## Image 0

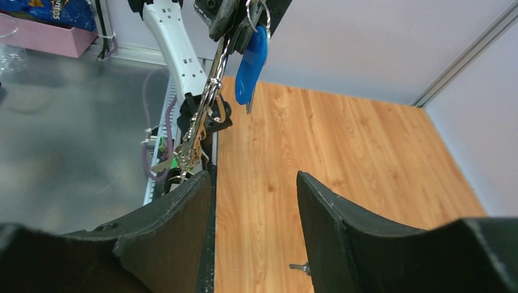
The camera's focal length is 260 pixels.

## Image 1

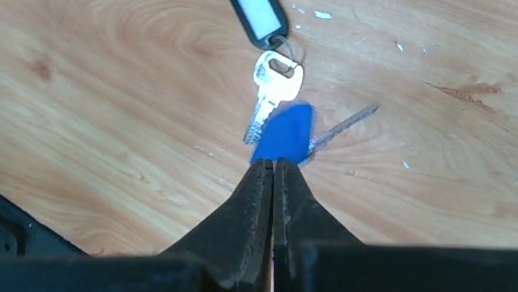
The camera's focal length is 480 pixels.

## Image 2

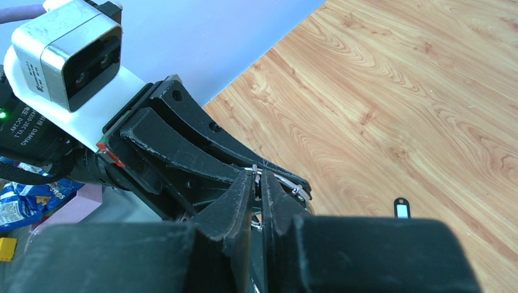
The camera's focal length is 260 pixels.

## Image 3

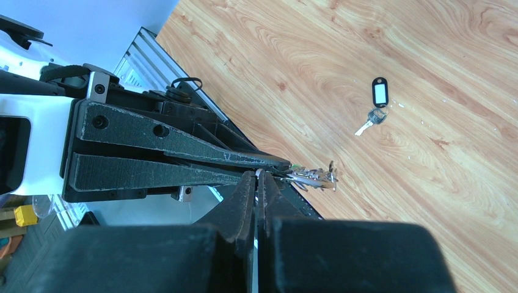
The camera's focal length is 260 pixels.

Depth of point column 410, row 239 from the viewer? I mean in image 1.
That's 227 mm.
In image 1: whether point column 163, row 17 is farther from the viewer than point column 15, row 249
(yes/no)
no
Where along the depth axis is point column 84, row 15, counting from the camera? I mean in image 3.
That's 556 mm.
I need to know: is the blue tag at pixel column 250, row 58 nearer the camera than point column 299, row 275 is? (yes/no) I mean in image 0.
yes
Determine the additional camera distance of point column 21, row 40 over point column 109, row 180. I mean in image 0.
102 mm behind.
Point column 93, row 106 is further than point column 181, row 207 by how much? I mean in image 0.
Depth difference is 477 mm.
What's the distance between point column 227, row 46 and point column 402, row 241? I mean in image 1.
Roughly 129 mm.
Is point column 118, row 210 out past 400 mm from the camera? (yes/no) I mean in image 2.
yes
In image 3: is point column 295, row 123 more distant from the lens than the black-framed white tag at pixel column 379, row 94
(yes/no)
yes
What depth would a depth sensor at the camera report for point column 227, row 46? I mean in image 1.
Depth: 244 mm.
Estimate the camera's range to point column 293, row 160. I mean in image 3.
I'd estimate 464 mm.
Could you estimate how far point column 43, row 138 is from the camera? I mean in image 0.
Maybe 497 mm.
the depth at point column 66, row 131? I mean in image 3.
Roughly 137 mm.
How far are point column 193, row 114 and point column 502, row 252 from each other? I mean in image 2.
436 mm or so.
